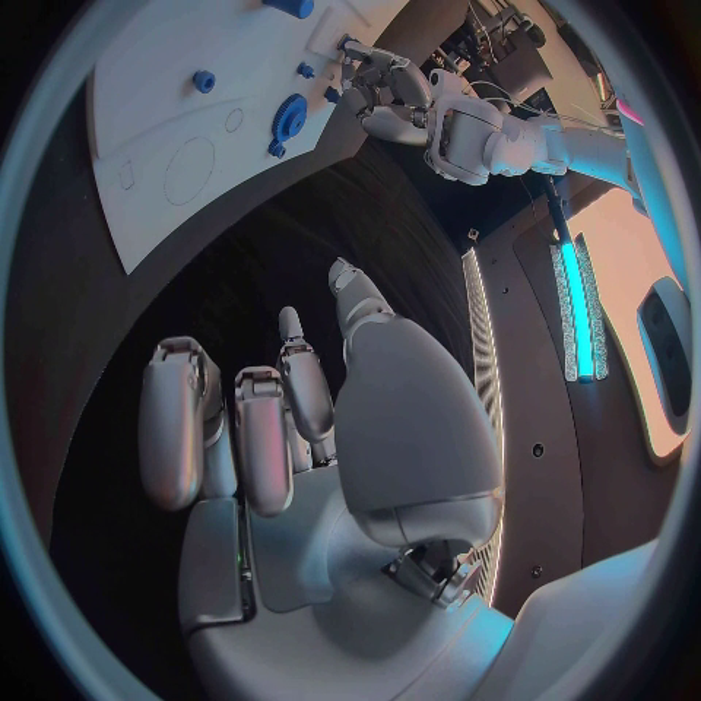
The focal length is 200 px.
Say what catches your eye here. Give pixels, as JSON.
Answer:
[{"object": "board", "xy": [175, 88]}]

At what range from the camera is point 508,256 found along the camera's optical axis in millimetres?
1617

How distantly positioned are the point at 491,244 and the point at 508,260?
1.704ft

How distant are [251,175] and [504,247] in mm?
2607

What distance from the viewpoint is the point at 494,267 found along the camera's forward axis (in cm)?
178.7

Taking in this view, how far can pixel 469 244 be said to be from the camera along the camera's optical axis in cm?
242.5

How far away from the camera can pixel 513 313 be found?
1337 millimetres

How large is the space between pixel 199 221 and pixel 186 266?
0.062 m

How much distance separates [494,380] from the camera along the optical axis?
4.160ft

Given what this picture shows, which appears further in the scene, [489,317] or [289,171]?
[489,317]

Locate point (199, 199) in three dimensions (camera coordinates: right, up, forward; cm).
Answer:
(-17.2, 14.3, 16.9)

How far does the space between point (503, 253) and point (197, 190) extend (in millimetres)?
2626

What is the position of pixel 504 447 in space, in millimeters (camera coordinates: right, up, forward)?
(1040, -510, 977)

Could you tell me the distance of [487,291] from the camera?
1765 millimetres

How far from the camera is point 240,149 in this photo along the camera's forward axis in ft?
0.566

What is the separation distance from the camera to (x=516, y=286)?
1393 mm
